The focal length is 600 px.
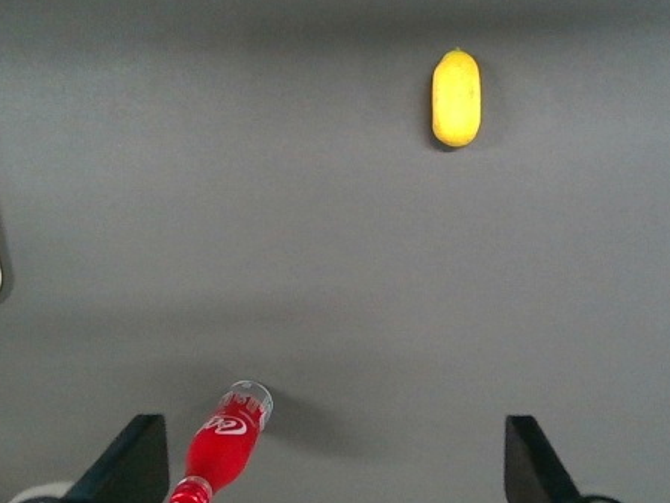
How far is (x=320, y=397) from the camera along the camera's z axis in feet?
2.031

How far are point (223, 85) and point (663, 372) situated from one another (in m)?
0.519

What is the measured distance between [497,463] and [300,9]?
494 millimetres

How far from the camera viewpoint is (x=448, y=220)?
0.572 metres

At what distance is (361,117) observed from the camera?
1.839 feet

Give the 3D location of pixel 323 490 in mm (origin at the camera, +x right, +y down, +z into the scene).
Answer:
(-12, 251, 639)

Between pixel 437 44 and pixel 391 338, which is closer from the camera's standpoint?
pixel 437 44

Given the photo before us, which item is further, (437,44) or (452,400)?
(452,400)

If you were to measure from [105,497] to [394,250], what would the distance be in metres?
0.480

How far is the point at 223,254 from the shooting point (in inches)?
23.58

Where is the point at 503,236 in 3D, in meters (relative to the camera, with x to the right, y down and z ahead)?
(0.165, -0.015, 0.571)

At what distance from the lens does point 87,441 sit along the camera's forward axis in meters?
0.654

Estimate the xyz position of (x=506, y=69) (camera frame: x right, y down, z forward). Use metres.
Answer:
(0.161, -0.171, 0.541)

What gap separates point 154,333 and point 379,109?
0.322m

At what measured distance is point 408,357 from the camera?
0.603 m

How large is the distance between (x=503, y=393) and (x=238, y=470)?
272 mm

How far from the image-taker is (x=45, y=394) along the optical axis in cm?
64.8

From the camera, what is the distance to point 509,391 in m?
0.602

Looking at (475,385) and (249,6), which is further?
(475,385)

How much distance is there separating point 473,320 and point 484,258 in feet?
0.209

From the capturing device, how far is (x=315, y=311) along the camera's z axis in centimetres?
60.3
